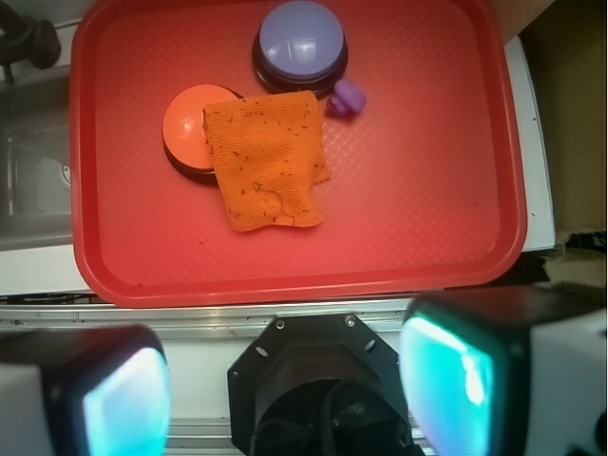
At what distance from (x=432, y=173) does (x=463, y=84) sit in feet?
0.322

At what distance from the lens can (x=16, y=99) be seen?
0.285 meters

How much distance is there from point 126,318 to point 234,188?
0.511ft

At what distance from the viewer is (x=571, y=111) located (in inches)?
11.17

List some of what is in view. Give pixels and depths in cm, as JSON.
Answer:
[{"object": "red tray", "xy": [427, 218], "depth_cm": 28.8}, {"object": "orange button", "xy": [187, 123], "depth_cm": 25.1}, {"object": "orange rag", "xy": [269, 161], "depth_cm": 24.3}]

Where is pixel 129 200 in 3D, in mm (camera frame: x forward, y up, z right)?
(281, 29, -145)

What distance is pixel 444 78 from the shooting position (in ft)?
0.971

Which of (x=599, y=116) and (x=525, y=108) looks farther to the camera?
(x=525, y=108)

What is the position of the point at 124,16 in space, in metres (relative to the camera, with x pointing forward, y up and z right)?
(0.289, 0.214, -0.162)

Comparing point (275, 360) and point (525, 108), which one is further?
point (525, 108)

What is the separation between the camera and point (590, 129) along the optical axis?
266 mm

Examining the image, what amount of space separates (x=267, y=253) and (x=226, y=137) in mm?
108

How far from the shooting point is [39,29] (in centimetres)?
26.7

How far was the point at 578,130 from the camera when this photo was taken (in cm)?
27.9

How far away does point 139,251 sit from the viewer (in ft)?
0.915

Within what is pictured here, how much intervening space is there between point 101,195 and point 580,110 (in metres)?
0.466

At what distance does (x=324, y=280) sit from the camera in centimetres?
27.8
